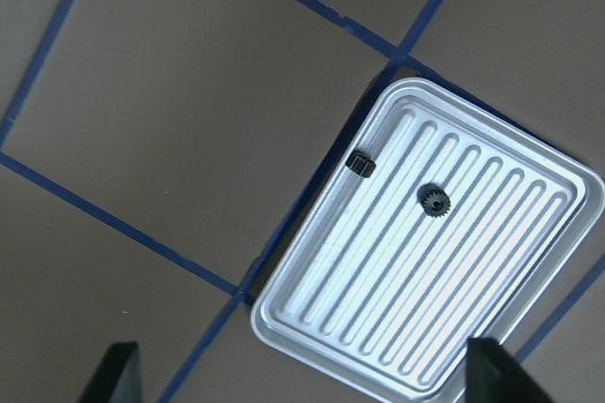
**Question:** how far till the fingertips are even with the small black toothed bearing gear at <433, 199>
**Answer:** 26.1 cm

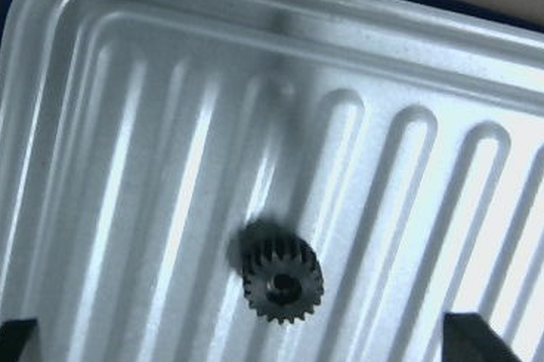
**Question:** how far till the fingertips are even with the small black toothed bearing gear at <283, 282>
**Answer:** 2.7 cm

